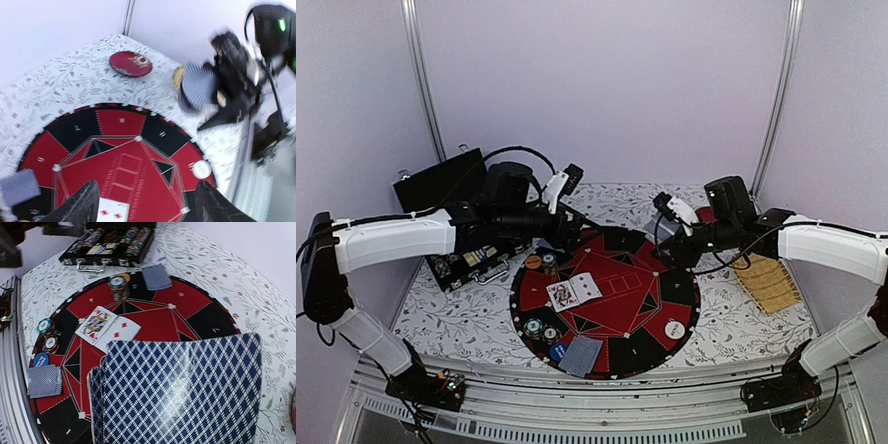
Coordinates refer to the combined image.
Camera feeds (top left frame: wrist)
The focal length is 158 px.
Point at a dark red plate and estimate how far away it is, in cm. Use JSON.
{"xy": [130, 63], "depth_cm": 56.1}
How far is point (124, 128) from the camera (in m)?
0.389
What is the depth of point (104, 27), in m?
0.638
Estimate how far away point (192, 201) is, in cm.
30.4
